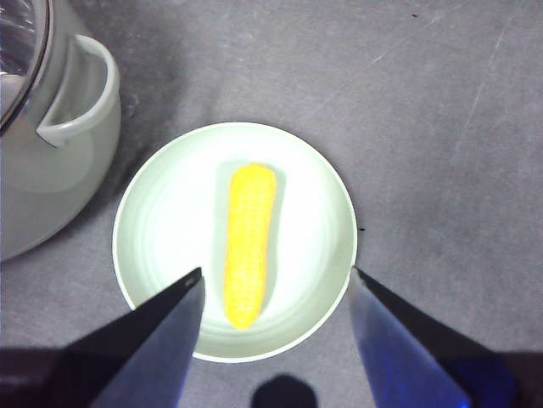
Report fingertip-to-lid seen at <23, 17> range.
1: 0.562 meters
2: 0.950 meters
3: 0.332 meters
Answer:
3
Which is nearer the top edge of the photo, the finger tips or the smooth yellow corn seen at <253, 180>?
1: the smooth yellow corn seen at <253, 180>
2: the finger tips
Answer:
1
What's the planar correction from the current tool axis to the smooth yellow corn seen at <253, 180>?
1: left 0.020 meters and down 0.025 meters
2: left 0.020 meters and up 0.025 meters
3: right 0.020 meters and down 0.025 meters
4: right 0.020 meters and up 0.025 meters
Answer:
1
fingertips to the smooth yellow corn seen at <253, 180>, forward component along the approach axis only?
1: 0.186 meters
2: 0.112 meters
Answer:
1
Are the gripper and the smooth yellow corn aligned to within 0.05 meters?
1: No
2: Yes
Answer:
2
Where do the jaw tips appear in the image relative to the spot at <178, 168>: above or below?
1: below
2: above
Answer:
1
